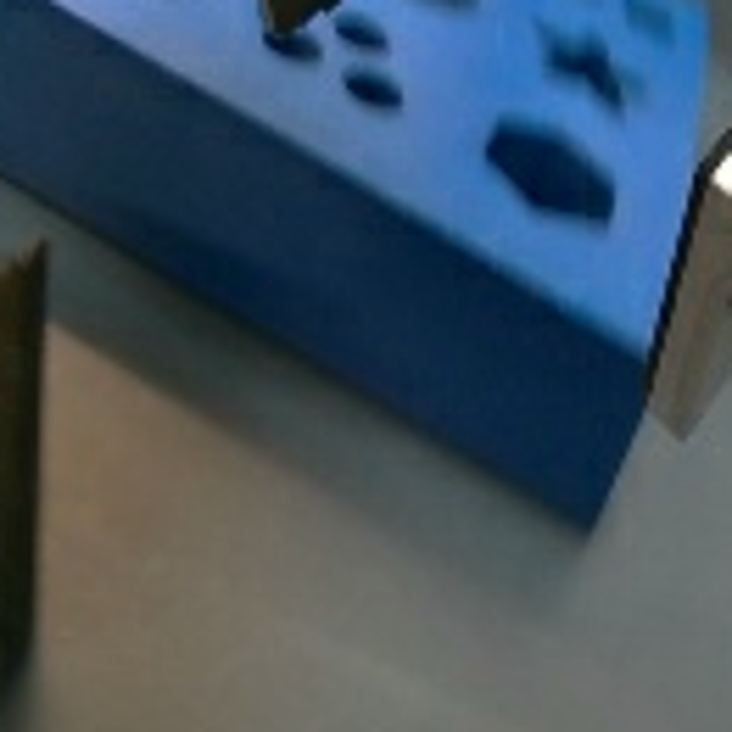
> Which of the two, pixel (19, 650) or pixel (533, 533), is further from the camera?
pixel (533, 533)
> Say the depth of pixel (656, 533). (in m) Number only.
0.249
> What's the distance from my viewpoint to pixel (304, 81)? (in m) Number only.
0.243
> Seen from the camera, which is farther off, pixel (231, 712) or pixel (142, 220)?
pixel (142, 220)
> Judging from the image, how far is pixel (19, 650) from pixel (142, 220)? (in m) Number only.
0.104
